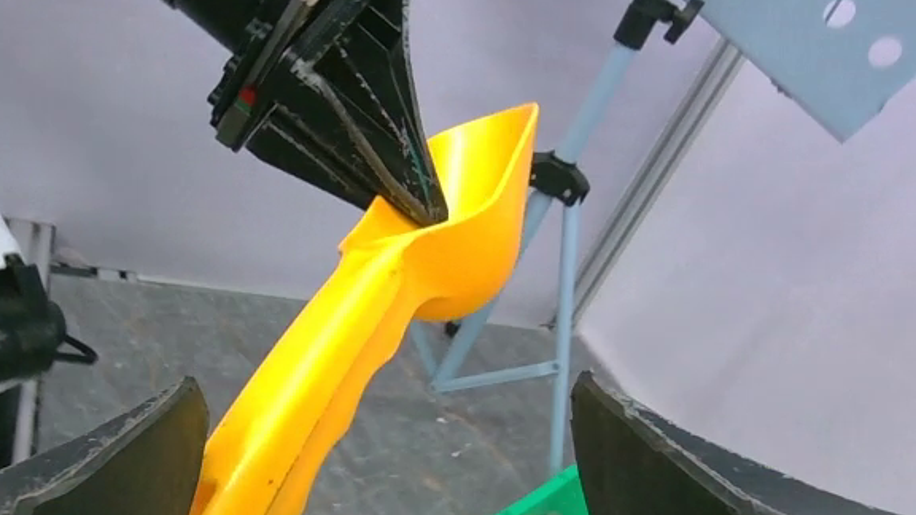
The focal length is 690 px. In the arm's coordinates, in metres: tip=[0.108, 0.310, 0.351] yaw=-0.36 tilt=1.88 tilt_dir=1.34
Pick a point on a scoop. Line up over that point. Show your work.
Scoop: at (414, 272)
Where the gripper would land: below the picture
Gap right in the picture ≈ 0.008 m
Gap up in the picture ≈ 0.063 m
Picture right, in the arm's axes = (cos(yaw), sin(yaw)) = (cos(-0.36), sin(-0.36)) = (0.936, -0.352)
Picture up, in the arm's axes = (-sin(yaw), cos(yaw)) = (0.352, 0.936)
Move = gap right · picture right + gap up · picture up = 0.008 · (0.936, -0.352) + 0.063 · (0.352, 0.936) = (0.030, 0.056) m
Goal = tip + move = (0.108, 0.310) + (0.030, 0.056) = (0.138, 0.366) m
Length of the move = √(0.030² + 0.056²) = 0.064 m
Lined up already (within 0.02 m)? 0.064 ≥ 0.02, so no
